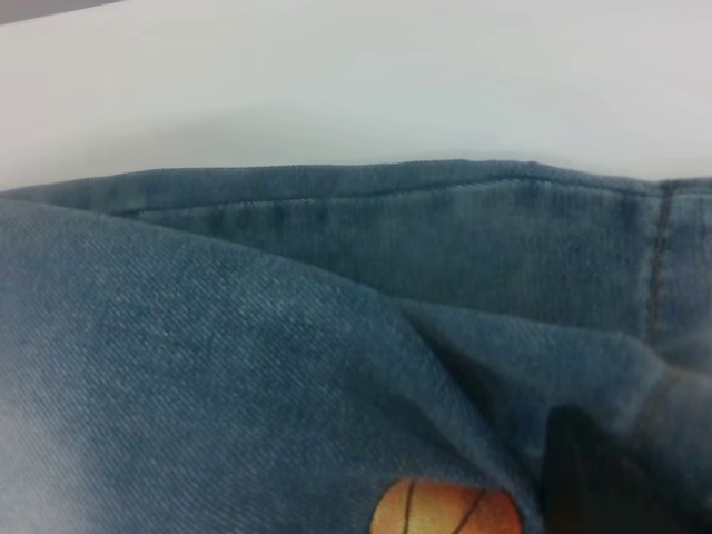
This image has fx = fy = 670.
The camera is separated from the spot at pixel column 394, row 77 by 292 mm.
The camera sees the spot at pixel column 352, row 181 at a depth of 285 mm.
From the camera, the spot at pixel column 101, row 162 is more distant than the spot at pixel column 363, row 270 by 92 mm.
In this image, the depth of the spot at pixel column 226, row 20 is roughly 352 mm.
